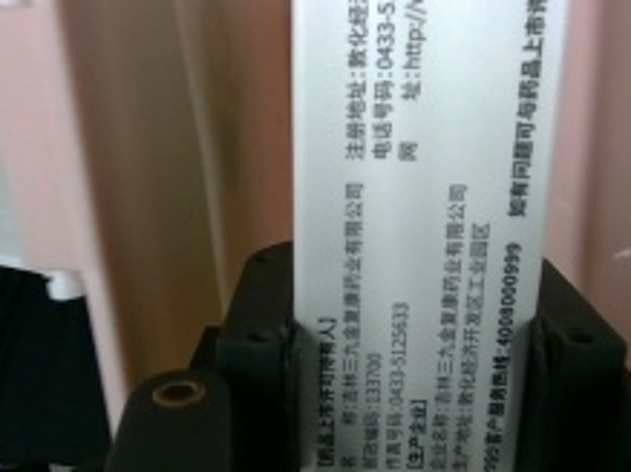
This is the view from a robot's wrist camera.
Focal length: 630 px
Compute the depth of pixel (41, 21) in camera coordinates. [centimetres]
It's about 7.2 centimetres away.
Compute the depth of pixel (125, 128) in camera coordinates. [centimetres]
It's about 8.5 centimetres away.
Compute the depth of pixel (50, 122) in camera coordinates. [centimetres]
It's about 7.6 centimetres away.
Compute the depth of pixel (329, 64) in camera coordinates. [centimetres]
It's about 6.4 centimetres away.
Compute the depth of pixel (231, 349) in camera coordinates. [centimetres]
It's about 7.0 centimetres away.
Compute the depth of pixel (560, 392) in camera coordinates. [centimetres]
It's about 6.7 centimetres away.
